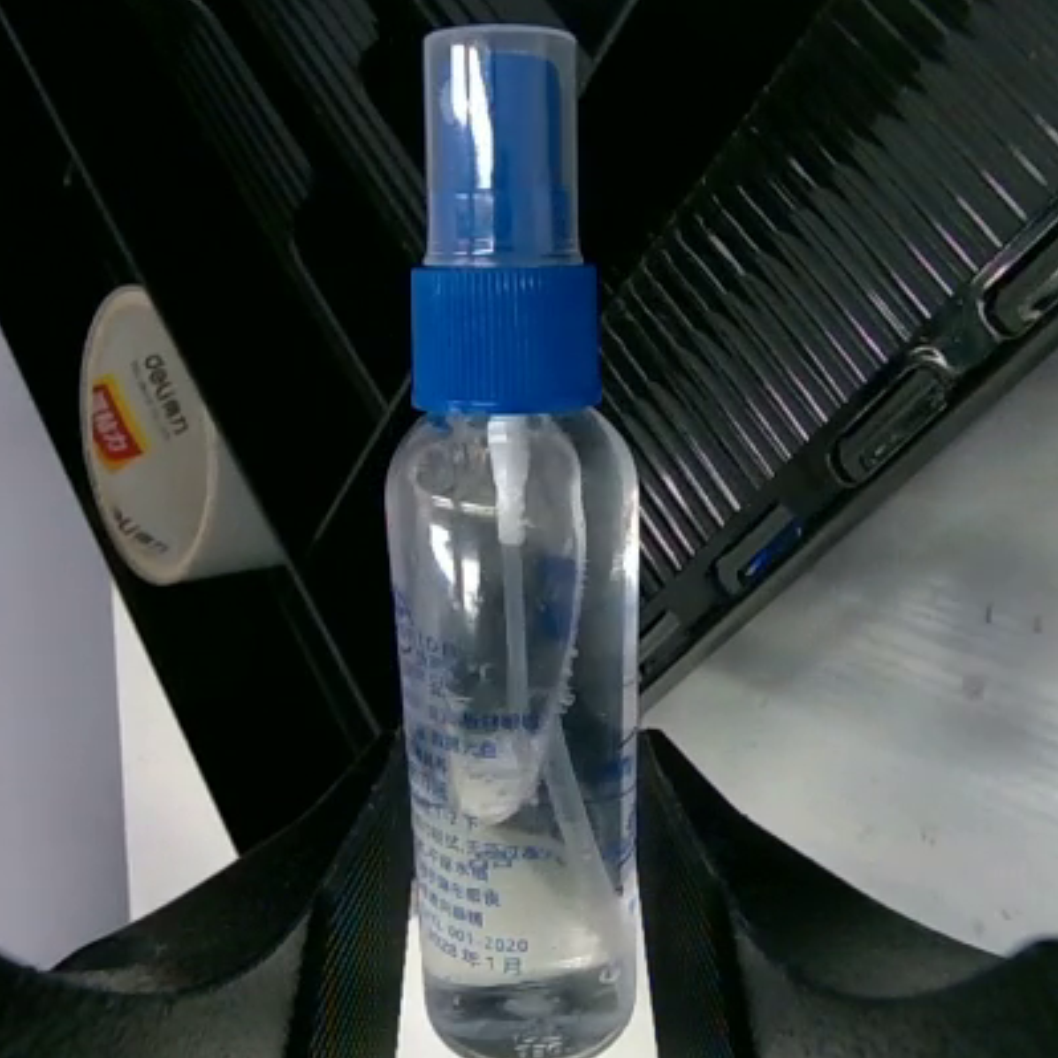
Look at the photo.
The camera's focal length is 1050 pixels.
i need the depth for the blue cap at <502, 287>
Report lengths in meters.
0.112 meters
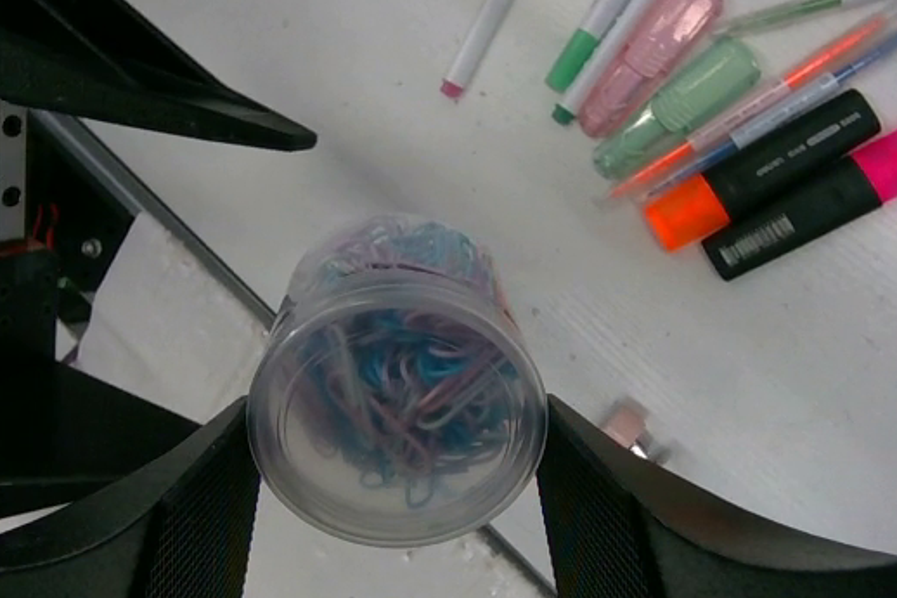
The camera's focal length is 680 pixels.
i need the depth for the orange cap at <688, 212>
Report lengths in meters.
0.328 meters
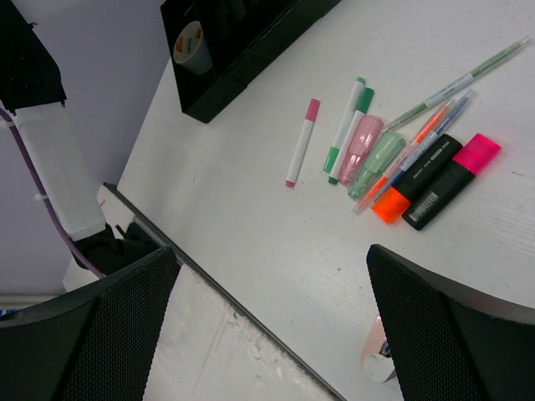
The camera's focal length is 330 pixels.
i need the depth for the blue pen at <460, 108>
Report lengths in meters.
0.326 meters
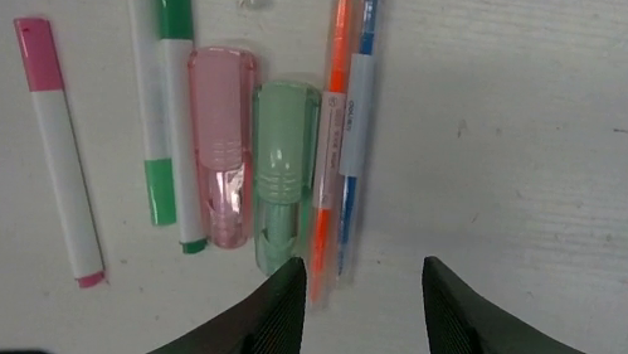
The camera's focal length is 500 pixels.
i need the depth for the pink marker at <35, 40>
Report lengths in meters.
0.207 meters
